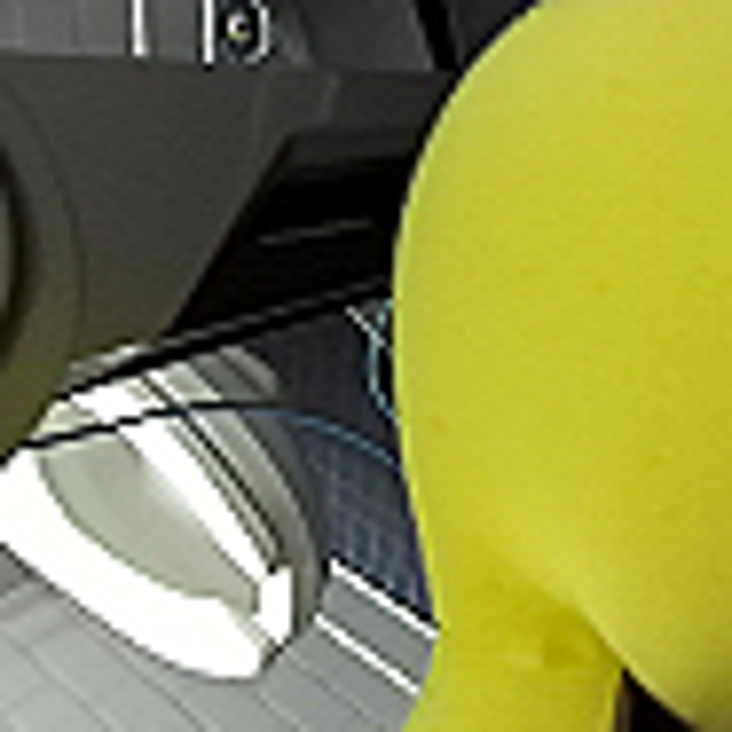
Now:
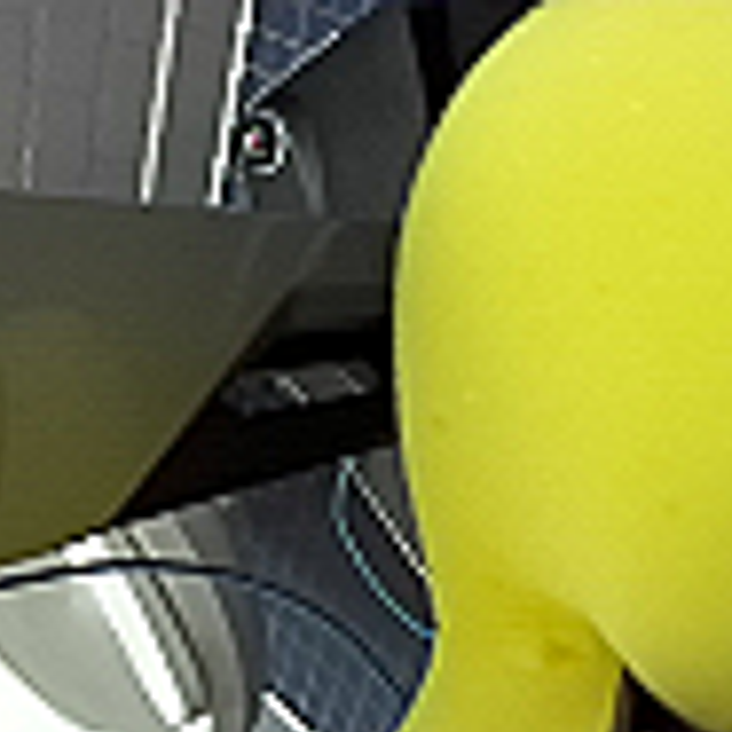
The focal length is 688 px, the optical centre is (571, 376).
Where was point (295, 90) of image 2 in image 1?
out of view
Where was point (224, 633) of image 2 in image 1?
[287, 497]
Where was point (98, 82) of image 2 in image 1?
out of view
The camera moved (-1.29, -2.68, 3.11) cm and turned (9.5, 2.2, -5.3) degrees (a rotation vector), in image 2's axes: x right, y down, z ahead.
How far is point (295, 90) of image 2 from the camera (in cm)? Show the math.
In image 1: out of view, so can't triangulate
Depth by eye: about 57.0 cm
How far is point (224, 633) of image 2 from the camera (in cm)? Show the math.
In image 1: (287, 497)
Lens distortion: small
Without the rotation = (287, 497) rotated by (-9.5, -2.2, 5.3) degrees = (227, 592)
Shift in y = 592 - 633 = -41 px
Pixels from centre = 592 - 376 = 216 px
Depth = (focal length * move down - pixels from centre * move ahead) / shift = (688 * (-2.68) - 216 * 3.11) / (-41) = (-1843.84 - 671.76) / (-41) = -2515.6 / (-41) = 61.4 cm
